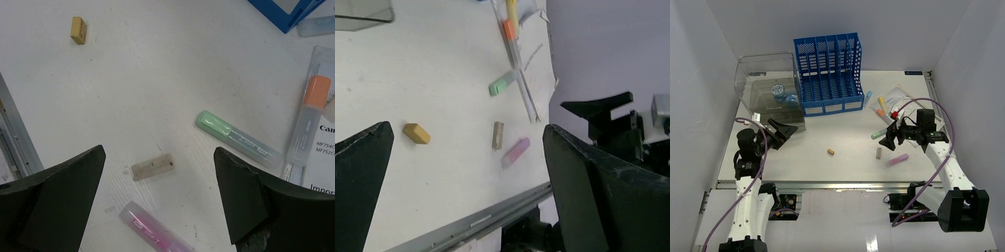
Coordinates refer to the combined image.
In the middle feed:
Query: Q: how far are the fingertips from the yellow eraser at column 417, row 133?
Result: Around 223 mm.
